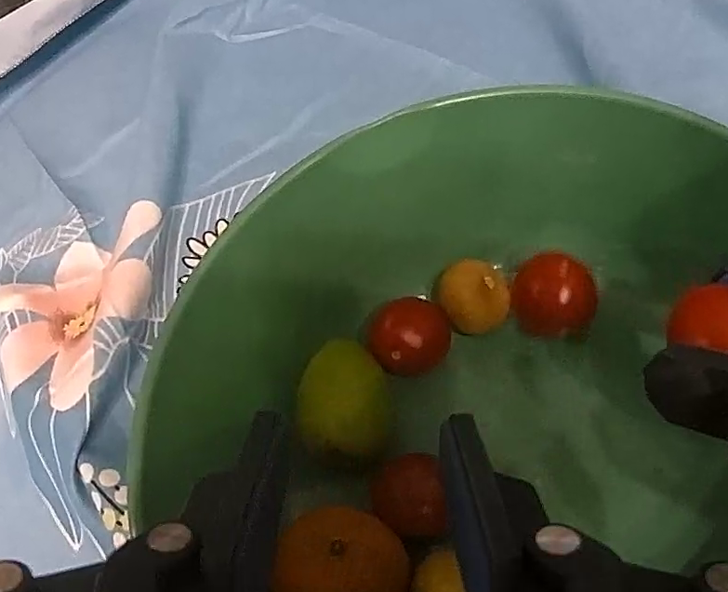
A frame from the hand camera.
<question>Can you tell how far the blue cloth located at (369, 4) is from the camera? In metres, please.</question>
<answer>Approx. 0.358 m</answer>
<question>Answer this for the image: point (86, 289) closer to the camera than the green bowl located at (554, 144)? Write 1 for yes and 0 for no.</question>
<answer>0</answer>
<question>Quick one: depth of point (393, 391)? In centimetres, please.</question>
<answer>Approx. 19.9 cm</answer>
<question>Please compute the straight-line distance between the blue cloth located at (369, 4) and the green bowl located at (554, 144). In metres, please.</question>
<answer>Approx. 0.245 m</answer>
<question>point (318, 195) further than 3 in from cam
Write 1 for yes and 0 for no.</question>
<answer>1</answer>
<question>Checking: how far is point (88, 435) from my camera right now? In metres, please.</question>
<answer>Approx. 0.184 m</answer>
